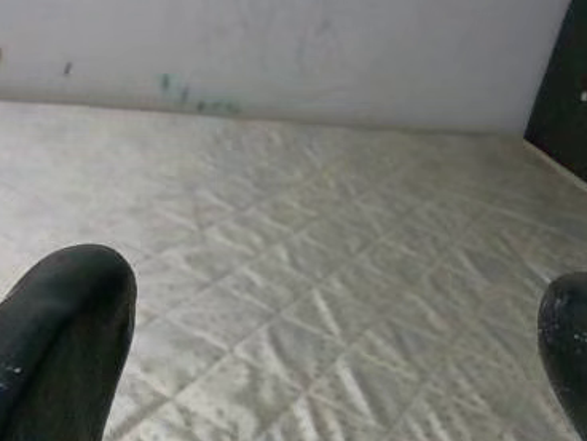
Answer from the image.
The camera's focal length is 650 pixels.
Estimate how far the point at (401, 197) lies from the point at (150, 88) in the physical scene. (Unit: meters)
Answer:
About 0.539 m, straight-line.
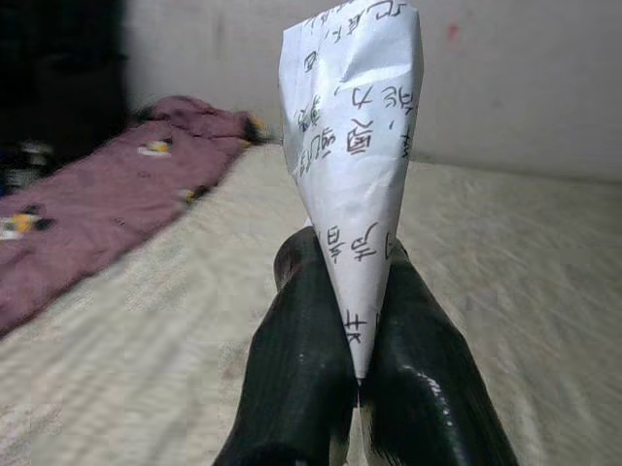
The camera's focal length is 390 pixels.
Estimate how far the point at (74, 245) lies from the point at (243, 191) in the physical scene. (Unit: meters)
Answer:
About 0.415 m, straight-line.
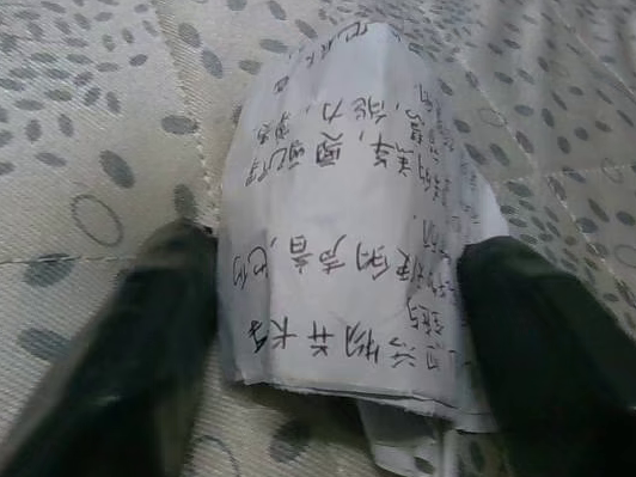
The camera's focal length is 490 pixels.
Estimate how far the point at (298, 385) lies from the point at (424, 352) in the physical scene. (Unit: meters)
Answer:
About 0.021 m, straight-line.
